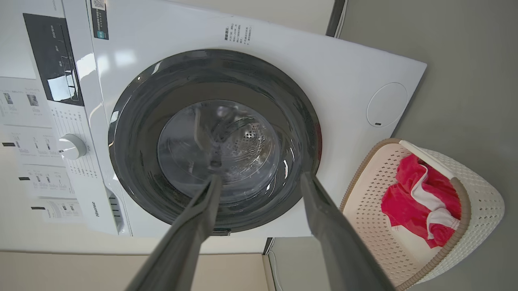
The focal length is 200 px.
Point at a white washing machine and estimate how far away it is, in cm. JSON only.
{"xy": [196, 92], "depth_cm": 41.6}
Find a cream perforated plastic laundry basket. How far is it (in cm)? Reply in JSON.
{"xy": [412, 263], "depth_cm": 45.7}
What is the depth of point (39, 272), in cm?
124.0
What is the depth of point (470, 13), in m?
0.384
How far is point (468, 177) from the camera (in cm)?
29.9
